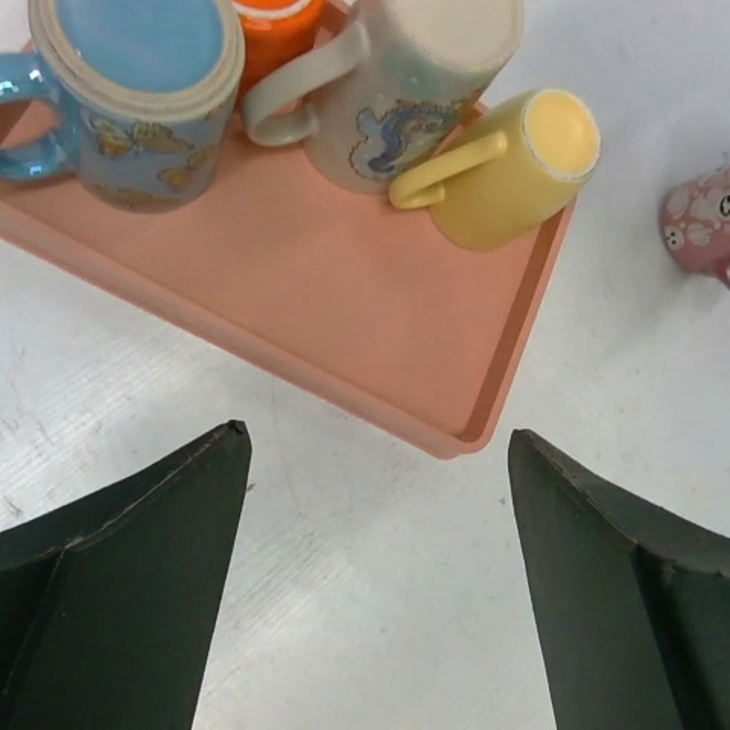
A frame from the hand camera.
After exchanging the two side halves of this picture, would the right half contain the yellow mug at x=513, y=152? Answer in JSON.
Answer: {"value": "no"}
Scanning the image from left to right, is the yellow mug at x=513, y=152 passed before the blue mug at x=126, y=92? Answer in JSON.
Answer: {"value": "no"}
